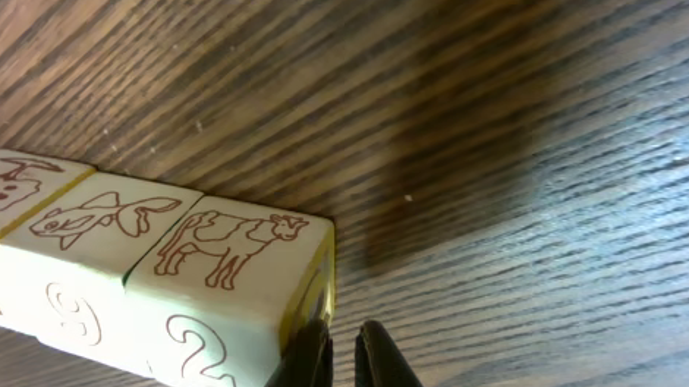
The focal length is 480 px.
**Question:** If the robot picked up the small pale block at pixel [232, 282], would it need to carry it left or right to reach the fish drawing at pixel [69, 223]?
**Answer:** left

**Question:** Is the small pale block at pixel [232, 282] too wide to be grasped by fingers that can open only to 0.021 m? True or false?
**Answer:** true

